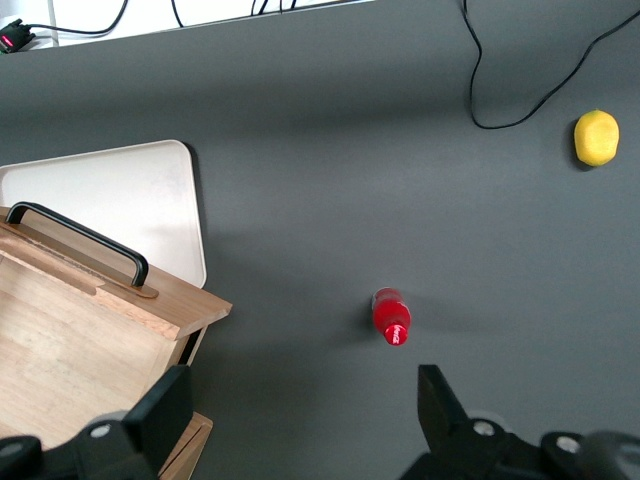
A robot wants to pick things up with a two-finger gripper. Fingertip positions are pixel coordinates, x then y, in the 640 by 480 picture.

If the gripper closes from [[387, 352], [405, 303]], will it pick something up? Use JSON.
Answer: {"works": true}

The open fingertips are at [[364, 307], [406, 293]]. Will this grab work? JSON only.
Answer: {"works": false, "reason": "misses"}

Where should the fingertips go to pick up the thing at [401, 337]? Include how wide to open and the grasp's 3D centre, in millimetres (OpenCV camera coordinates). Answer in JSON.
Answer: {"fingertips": [[372, 329], [414, 317]], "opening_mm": 55, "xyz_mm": [85, 104, 484]}

